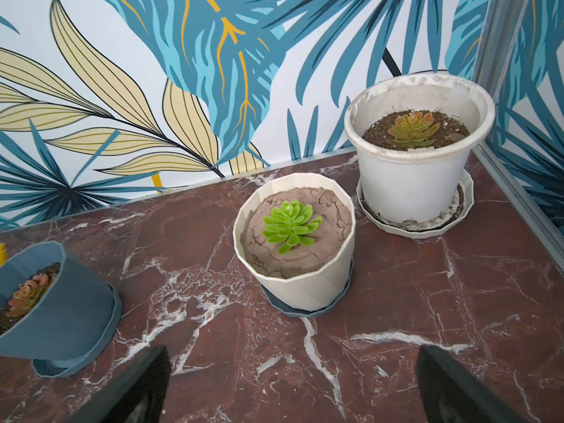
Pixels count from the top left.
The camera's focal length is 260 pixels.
1. So if I just push forward from here, do I pass within 0.028 metres of the succulent at 288,226?
a) No
b) Yes
a) No
2. Is the white pot at 411,181 or the soil at 452,129 nearer my end effector?
a) the soil
b) the white pot
b) the white pot
3. how far do the fingers have to go forward to get to the succulent at 288,226
a) 0.092 metres
b) 0.191 metres
b) 0.191 metres
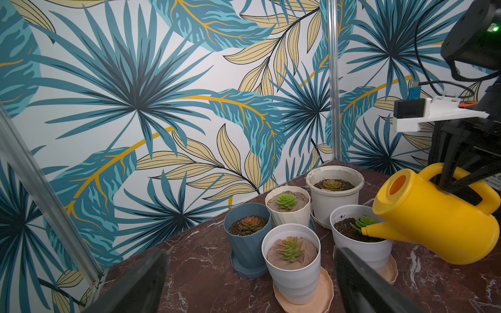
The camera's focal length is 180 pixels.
4. Is the spout at 381,229 or the brownish-green succulent at 249,225 nearer my end effector?
a) the spout
b) the brownish-green succulent
a) the spout
5. how far do the fingers have to go forward to get to the yellow watering can at 428,217
a) 0.282 metres
b) 0.581 metres
c) 1.199 metres
d) 0.136 metres
d) 0.136 metres
